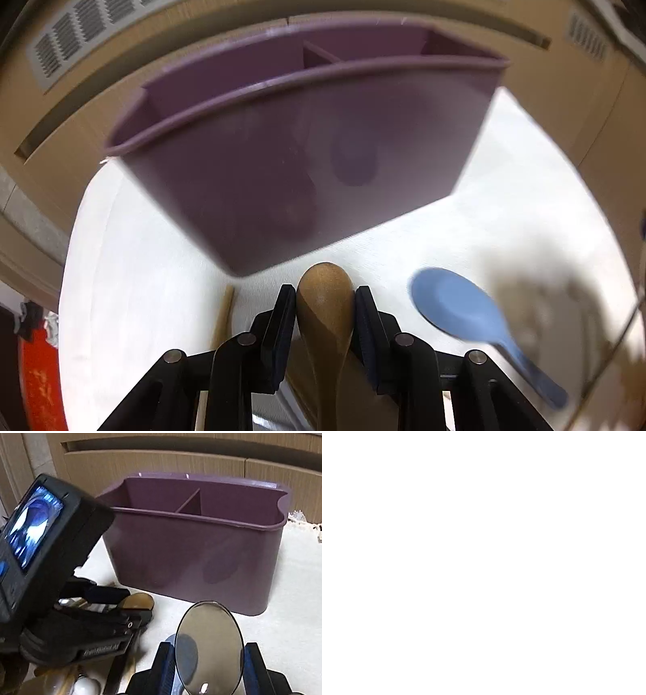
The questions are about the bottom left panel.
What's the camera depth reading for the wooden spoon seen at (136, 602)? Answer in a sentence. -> The camera is 25.8 centimeters from the wooden spoon seen at (136, 602).
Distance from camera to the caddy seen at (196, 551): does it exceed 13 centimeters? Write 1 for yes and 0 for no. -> 1
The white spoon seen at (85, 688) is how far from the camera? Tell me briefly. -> Depth: 20.6 centimeters.
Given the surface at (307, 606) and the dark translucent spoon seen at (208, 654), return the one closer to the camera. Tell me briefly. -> The dark translucent spoon seen at (208, 654), it seems.
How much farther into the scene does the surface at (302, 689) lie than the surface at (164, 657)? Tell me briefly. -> Close to 6.9 centimeters.
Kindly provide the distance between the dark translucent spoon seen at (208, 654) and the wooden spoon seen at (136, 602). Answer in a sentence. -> It's about 15.5 centimeters.
